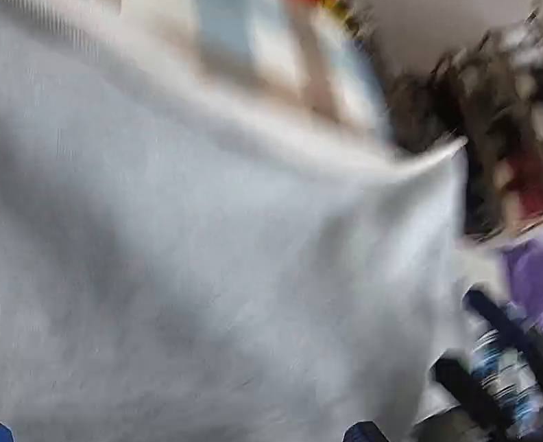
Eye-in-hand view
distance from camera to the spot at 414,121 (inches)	53.9
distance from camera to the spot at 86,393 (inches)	4.8
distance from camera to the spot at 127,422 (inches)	5.1
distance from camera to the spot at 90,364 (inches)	4.9
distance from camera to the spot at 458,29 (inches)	56.6
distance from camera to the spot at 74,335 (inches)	4.8
